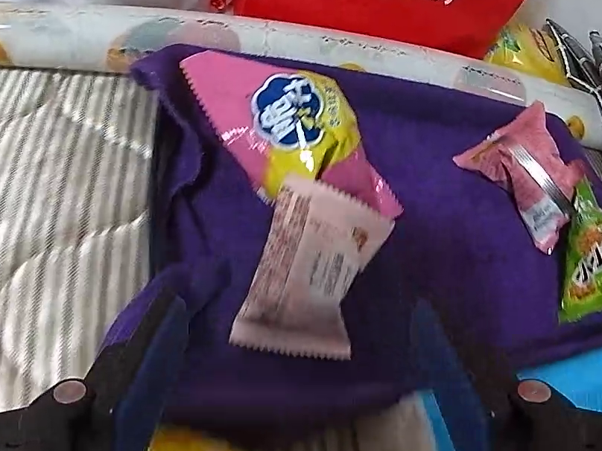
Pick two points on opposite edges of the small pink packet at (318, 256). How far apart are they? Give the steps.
Physical size: about 7.6 cm
Opposite edges: (287, 353), (340, 192)
Apparent size = sqrt((340 - 287)^2 + (353 - 192)^2) = 169 px
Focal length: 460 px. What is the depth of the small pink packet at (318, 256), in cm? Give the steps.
Depth = focal length * physical size / apparent size = 460 * 7.6 / 169 = 20.7 cm
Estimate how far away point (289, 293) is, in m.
0.190
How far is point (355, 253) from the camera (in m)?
0.202
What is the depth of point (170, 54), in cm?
24.6
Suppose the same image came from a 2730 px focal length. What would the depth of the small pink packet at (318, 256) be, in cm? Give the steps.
Depth = focal length * physical size / apparent size = 2730 * 7.6 / 169 = 122.8 cm
